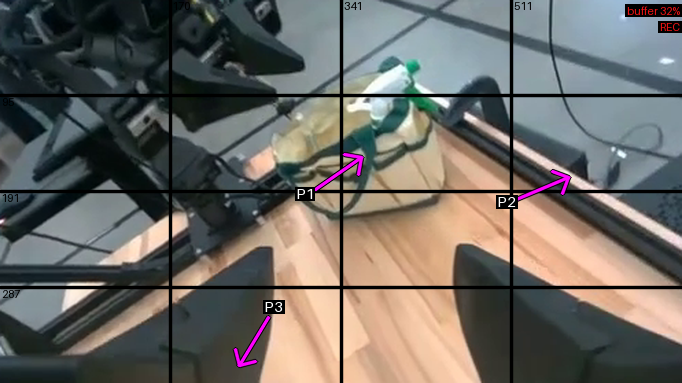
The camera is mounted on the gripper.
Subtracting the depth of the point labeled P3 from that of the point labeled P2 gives 42.1cm.
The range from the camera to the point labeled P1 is 50.6cm.
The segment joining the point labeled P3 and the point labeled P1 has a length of 43.8cm.
